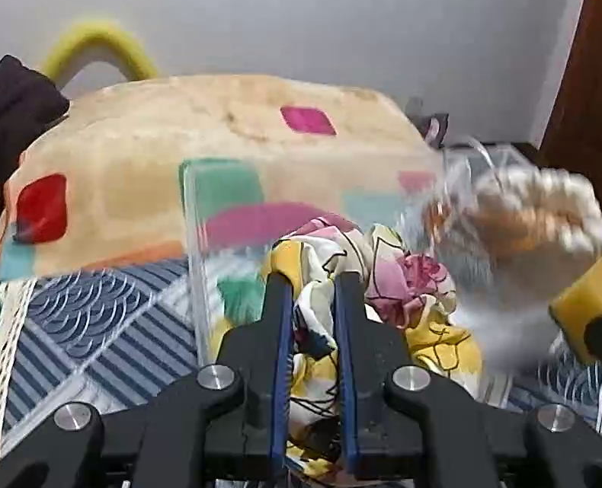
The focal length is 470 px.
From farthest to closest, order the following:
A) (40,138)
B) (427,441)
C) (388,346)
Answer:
(40,138), (388,346), (427,441)

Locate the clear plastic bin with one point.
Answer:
[209, 257]

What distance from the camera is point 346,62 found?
1679 mm

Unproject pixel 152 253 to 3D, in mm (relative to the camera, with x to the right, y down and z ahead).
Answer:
(-163, 14, 502)

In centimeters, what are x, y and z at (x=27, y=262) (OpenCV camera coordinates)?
(-31.9, 3.2, 48.2)

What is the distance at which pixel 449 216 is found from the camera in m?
0.282

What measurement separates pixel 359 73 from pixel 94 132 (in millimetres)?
1346

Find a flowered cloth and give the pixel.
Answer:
(392,295)

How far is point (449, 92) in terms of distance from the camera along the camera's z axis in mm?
1939

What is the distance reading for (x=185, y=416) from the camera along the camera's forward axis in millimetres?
74

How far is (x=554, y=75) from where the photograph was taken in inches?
80.88

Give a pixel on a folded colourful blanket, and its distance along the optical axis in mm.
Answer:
(194, 135), 627 mm

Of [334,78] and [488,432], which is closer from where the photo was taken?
[488,432]

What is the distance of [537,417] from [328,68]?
5.705 ft

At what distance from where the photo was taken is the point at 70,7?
1.205m

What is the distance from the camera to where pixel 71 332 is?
268 millimetres

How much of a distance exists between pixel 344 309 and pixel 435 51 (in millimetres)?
1941

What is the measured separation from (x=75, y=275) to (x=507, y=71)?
2197 millimetres

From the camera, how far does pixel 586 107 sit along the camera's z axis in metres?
1.916

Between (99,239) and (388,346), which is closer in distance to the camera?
(388,346)
